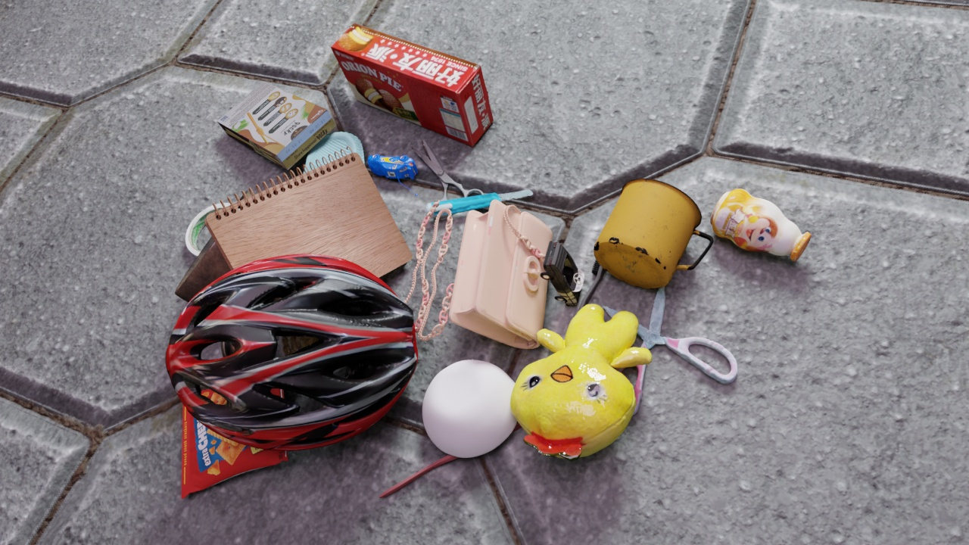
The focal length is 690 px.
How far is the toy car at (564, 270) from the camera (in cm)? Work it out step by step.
Edges: (546, 252), (578, 301)
True span across the line of sight ~ 6.8 cm
Span in pixels = sqrt((578 - 546)**2 + (301 - 252)**2) = 59 px
Distance from the camera = focal length * true span / span in pixels = 690 * 6.8 / 59 = 79.5 cm
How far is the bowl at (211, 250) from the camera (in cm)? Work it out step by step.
Edges: (252, 188), (182, 299)
True span across the line of sight ~ 17.1 cm
Span in pixels = sqrt((252 - 182)**2 + (299 - 188)**2) = 131 px
Distance from the camera = focal length * true span / span in pixels = 690 * 17.1 / 131 = 90.1 cm
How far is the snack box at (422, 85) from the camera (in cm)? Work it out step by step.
Edges: (331, 49), (492, 112)
True span across the line of sight ~ 25.3 cm
Span in pixels = sqrt((492 - 331)**2 + (112 - 49)**2) = 173 px
Distance from the camera = focal length * true span / span in pixels = 690 * 25.3 / 173 = 100.9 cm
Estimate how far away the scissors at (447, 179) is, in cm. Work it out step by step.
Edges: (421, 140), (482, 194)
True span across the line of sight ~ 11.6 cm
Span in pixels = sqrt((482 - 421)**2 + (194 - 140)**2) = 81 px
Distance from the camera = focal length * true span / span in pixels = 690 * 11.6 / 81 = 98.8 cm
